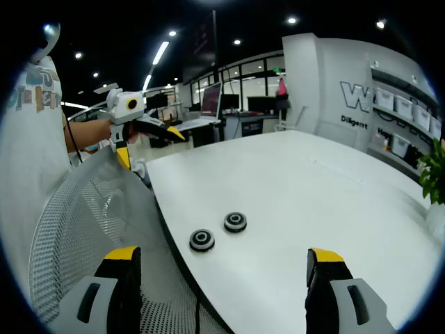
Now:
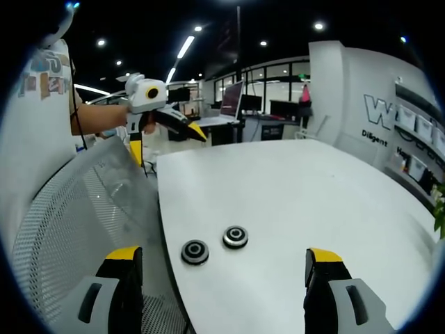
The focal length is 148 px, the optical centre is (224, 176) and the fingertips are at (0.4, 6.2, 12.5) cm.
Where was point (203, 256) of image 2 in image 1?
[210, 243]
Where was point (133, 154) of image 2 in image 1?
[123, 163]
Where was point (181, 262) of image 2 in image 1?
[190, 251]
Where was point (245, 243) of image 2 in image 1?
[245, 226]
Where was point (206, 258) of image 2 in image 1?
[212, 244]
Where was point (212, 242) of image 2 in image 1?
[215, 229]
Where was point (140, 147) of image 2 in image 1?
[127, 155]
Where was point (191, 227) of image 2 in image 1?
[193, 219]
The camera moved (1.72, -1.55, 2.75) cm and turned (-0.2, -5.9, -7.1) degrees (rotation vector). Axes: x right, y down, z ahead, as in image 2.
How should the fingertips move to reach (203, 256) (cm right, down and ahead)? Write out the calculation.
Match in image 1: (210, 243)
Lens distortion: too large to triangulate
Estimated depth ~ 19.3 cm
Right of the camera ~ -3.0 cm
Down from the camera ~ 11.9 cm
Offset = (right, down, depth) - fingertips = (-3.0, 11.9, 19.3) - (0.4, 6.2, 12.5) = (-3.4, 5.7, 6.8) cm
Between the fingers? no
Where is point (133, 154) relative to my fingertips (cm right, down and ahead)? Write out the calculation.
Match in image 1: (123, 163)
Lens distortion: too large to triangulate
Estimated depth ~ 23.6 cm
Right of the camera ~ -16.9 cm
Down from the camera ~ -4.0 cm
Offset = (right, down, depth) - fingertips = (-16.9, -4.0, 23.6) - (0.4, 6.2, 12.5) = (-17.3, -10.2, 11.1) cm
Between the fingers? no
